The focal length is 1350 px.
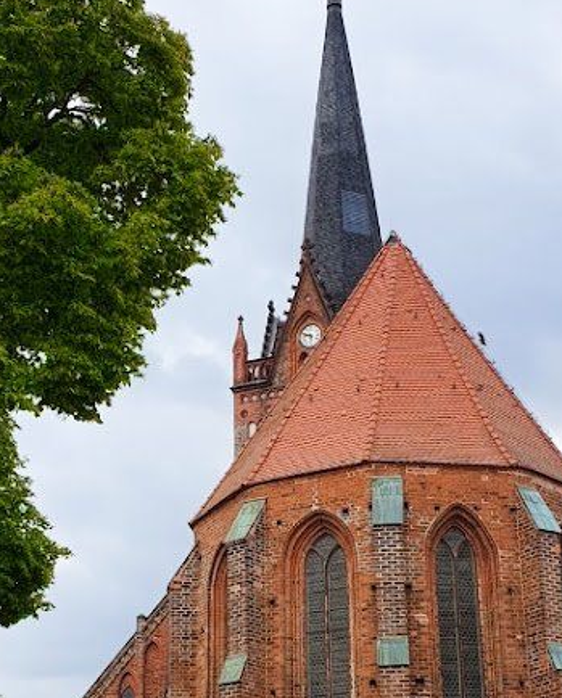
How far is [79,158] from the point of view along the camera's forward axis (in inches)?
550

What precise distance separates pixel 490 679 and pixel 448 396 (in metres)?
5.40

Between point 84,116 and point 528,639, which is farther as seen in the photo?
point 528,639

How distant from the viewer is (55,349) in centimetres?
1237

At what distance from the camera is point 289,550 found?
24083 millimetres

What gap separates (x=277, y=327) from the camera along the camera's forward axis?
4095 centimetres

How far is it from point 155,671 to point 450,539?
10314 mm

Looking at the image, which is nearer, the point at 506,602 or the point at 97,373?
the point at 97,373

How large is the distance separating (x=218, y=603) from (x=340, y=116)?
19.9 meters

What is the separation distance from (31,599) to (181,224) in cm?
453

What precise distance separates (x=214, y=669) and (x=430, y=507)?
17.6 feet

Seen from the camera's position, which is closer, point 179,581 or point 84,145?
point 84,145

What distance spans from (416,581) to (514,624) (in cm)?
184

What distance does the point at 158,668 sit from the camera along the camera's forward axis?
30976 mm

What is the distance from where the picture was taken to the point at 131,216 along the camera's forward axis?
43.9ft

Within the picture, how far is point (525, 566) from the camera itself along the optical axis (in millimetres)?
23177

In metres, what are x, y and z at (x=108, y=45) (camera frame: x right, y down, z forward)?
(-1.72, -3.01, 13.67)

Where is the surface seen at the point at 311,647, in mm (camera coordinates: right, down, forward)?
(543, 5240, 23416)

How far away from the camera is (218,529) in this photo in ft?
86.2

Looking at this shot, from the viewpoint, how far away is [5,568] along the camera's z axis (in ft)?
46.6

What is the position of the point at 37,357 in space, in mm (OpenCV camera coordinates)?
(-2312, 83, 12806)
